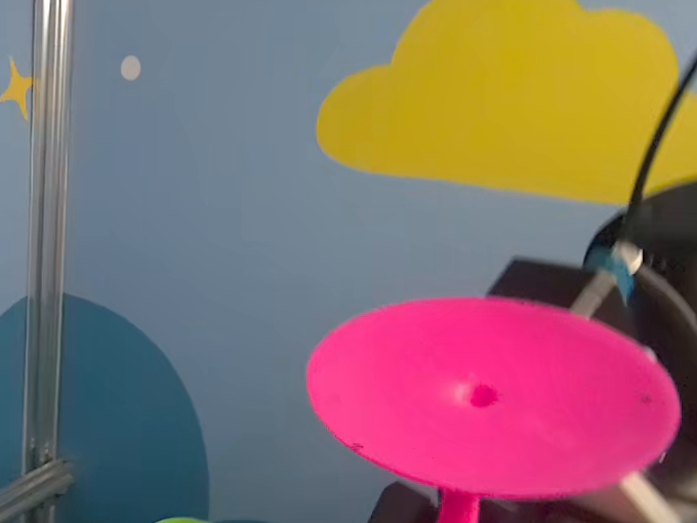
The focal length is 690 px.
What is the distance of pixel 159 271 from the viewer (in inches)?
32.86

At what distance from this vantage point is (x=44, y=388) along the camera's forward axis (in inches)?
34.10

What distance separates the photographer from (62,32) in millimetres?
824

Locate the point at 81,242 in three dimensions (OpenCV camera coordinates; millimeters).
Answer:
(-346, -24, 856)

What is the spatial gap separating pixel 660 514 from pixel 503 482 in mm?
110

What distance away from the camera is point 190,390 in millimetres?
839

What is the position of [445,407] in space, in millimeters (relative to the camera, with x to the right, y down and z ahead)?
(19, 30, 153)

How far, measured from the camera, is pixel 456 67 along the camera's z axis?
755mm

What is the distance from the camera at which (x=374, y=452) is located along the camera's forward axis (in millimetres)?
141

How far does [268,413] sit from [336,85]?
34.5 cm

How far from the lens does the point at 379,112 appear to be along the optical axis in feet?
2.528

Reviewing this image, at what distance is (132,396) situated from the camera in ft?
2.811

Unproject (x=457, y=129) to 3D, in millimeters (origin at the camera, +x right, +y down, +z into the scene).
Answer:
(92, -110, 757)

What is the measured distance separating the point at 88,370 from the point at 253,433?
244 mm

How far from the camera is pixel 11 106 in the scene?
2.566 ft

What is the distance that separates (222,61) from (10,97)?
0.250 m

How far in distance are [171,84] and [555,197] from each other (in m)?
0.418
